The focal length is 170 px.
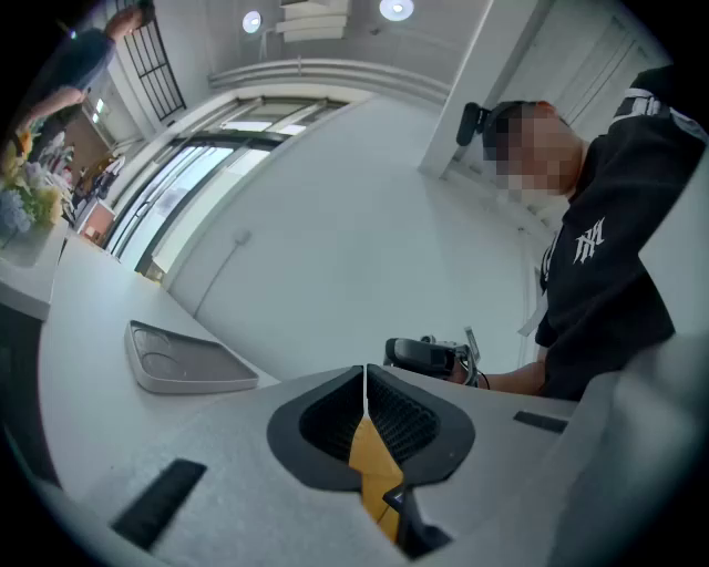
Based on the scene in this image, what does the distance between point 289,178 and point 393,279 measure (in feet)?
3.28

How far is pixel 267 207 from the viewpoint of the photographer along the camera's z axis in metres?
0.93

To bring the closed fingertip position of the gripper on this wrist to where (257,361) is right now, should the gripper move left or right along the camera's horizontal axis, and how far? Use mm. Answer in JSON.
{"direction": "left", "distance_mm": 454}

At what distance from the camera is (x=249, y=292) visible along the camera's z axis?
0.75 m

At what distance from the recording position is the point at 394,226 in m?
0.96

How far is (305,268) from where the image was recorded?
0.82 meters

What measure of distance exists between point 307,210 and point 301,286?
1.569 ft

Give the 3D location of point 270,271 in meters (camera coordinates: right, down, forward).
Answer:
(-0.443, -0.053, 0.794)

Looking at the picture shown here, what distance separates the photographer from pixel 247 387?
0.34 metres

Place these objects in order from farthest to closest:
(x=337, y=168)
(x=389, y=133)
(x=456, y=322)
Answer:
(x=389, y=133) → (x=337, y=168) → (x=456, y=322)

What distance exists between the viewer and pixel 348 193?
3.337ft

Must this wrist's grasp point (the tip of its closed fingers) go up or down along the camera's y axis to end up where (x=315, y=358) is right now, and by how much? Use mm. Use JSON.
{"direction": "down", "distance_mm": 277}

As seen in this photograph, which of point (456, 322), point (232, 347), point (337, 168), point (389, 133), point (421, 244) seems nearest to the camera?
point (232, 347)

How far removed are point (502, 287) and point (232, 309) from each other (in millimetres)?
1597

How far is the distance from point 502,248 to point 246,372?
64.56 inches

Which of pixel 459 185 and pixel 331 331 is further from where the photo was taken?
pixel 459 185

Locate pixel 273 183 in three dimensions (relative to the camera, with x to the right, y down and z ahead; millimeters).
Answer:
(-599, -701, 1008)

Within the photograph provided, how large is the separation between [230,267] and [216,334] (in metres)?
0.36

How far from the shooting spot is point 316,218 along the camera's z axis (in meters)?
0.93

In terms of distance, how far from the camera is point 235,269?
778mm

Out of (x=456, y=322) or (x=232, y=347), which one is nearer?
(x=232, y=347)

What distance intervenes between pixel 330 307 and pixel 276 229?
0.55 meters

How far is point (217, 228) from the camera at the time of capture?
851 mm

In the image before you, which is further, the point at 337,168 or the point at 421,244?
the point at 337,168

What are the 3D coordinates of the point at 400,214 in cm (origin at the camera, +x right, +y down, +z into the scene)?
(26.9, -43.2, 100.2)

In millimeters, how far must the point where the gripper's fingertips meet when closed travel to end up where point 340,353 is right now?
649

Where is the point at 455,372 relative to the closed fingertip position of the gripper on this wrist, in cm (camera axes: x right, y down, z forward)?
(12.8, 7.3, 8.7)
